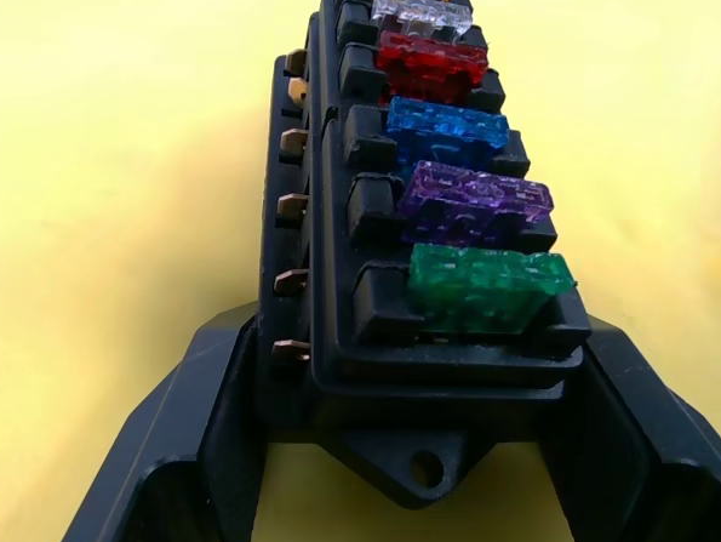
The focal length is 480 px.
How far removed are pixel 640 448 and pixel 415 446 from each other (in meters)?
0.03

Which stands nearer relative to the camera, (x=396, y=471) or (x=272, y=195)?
(x=396, y=471)

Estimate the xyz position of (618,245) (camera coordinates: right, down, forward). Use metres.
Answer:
(0.068, -0.007, 0.126)

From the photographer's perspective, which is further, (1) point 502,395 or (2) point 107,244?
(2) point 107,244

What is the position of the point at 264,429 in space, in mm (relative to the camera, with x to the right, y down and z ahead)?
(-14, 24, 71)

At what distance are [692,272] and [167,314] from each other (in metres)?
0.13

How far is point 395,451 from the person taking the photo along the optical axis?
70 mm

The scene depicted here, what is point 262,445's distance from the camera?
77 mm

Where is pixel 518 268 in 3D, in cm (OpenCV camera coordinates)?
(2.2, 0.0, 6.6)

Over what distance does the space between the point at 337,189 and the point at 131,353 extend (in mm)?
50

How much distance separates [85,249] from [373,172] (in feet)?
0.22

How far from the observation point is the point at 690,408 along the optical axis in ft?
0.22

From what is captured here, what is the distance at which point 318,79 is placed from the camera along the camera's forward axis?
101 mm

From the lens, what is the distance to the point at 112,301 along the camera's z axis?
0.09 meters

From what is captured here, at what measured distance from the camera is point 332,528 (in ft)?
0.24

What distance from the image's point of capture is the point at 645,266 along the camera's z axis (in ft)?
0.41

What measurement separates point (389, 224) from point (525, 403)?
0.107ft

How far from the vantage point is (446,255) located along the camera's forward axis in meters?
0.06

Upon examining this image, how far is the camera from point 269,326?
0.245 ft

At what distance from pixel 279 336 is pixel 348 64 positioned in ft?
0.17

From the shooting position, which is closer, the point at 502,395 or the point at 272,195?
the point at 502,395
